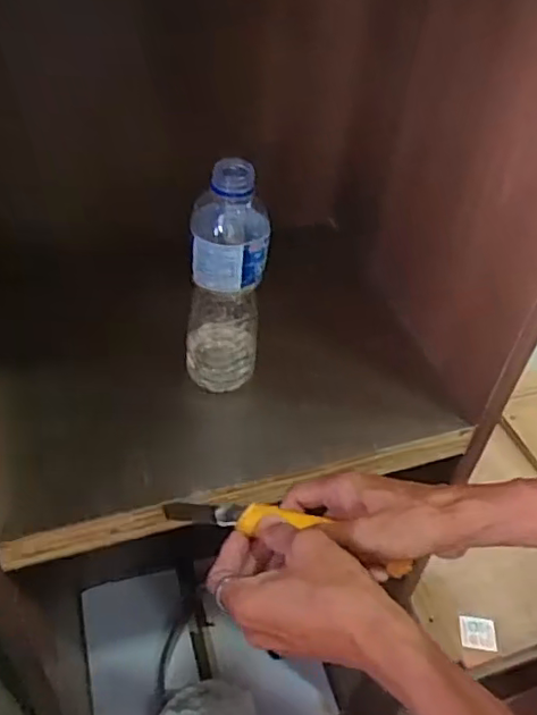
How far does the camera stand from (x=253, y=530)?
1.509 ft

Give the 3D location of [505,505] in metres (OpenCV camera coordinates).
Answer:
(0.149, 0.092, 0.403)

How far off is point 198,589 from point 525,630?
0.589 metres

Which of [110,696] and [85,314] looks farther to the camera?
[110,696]

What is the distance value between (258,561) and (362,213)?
32.4cm

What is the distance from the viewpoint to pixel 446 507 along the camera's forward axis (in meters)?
0.415

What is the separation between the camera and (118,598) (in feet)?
3.849

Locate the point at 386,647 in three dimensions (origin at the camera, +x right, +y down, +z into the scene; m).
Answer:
(0.063, 0.154, 0.346)

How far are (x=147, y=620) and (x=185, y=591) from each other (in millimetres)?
82

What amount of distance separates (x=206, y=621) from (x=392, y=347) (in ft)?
2.636

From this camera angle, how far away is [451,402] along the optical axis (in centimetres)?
56.6

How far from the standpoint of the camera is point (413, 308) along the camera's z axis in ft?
1.898

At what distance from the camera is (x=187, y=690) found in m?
1.096

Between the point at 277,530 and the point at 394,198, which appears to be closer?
the point at 277,530

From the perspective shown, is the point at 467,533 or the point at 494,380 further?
the point at 494,380

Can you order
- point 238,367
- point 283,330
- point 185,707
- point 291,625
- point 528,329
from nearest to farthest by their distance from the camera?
point 291,625
point 528,329
point 238,367
point 283,330
point 185,707

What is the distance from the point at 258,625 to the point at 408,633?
3.65 inches

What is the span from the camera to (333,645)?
368 millimetres

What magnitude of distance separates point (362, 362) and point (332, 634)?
0.931 feet

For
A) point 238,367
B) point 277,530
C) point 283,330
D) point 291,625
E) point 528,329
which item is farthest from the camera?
point 283,330

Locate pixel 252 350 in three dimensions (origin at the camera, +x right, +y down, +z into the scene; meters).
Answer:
(-0.014, -0.007, 0.544)

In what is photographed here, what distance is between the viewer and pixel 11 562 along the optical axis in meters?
0.470

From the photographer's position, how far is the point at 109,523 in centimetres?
47.8
